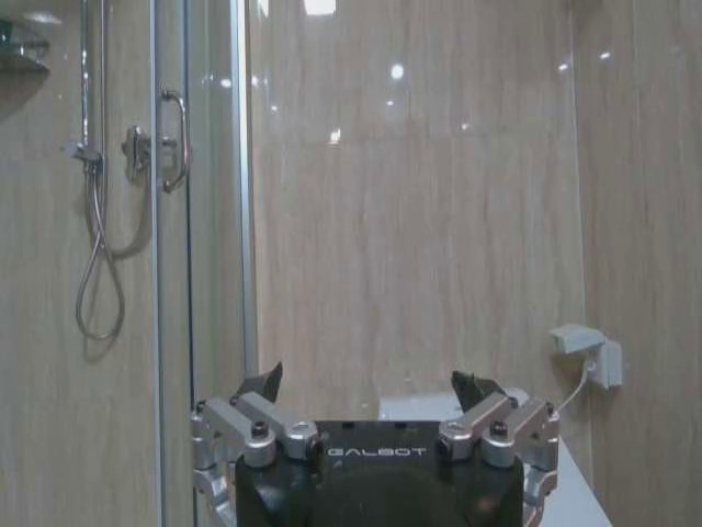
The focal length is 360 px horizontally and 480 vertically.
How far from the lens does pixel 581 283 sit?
119.5 centimetres

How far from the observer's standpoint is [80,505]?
1.147m

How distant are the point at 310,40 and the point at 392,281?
2.207 feet

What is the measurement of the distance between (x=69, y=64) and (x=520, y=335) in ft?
5.560

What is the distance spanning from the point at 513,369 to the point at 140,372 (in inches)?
48.67

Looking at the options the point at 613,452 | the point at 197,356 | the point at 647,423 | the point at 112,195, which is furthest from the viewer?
the point at 112,195

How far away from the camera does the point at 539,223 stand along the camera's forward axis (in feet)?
3.929

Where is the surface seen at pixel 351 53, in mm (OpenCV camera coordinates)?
(-9, -546, 1206)

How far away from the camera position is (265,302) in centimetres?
119.3

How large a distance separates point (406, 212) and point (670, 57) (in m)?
0.718

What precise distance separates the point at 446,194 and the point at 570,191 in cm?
42.1

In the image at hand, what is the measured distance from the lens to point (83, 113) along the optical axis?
46.65 inches

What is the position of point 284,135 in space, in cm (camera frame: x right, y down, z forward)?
(-23.3, -33.4, 119.8)

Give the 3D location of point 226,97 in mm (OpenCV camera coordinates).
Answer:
(-418, -420, 1167)

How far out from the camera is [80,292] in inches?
46.35

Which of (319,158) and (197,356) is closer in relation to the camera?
(197,356)

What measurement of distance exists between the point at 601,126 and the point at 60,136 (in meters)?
1.771

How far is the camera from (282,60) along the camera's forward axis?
3.978 feet

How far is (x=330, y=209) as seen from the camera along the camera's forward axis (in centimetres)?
119.2

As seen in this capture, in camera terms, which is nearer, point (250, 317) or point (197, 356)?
point (197, 356)

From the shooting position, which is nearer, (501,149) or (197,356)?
(197,356)

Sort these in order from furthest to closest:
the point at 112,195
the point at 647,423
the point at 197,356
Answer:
the point at 112,195
the point at 647,423
the point at 197,356

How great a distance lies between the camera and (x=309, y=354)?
1.180m
